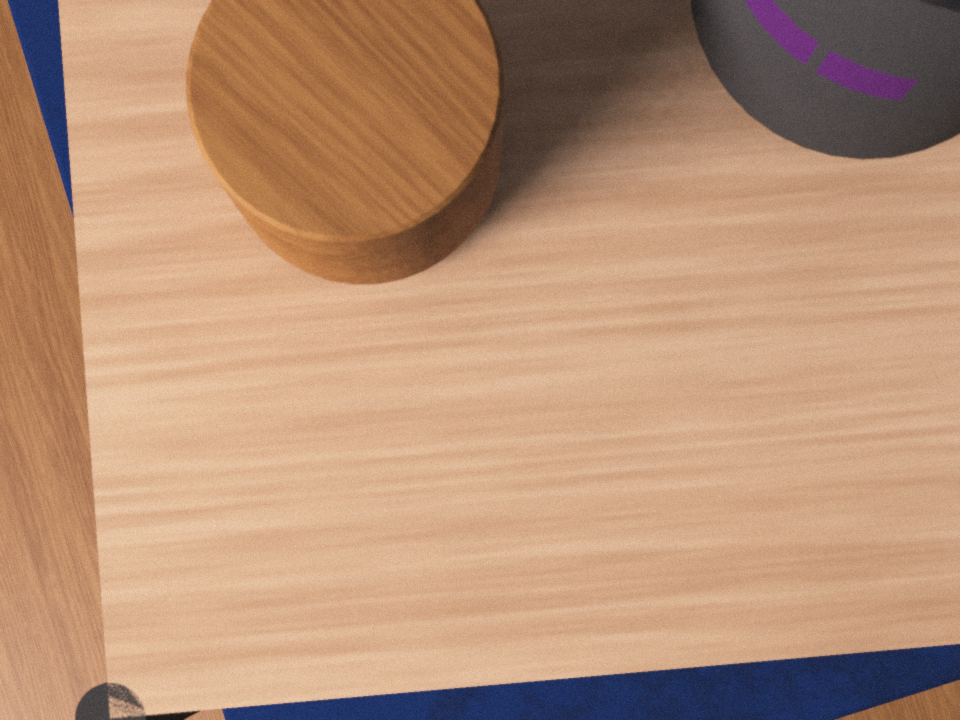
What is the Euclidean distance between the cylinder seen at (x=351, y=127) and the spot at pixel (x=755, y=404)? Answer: Roughly 0.102 metres.
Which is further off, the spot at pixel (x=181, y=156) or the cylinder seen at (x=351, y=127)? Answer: The spot at pixel (x=181, y=156).
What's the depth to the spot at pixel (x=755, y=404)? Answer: Roughly 0.427 metres.
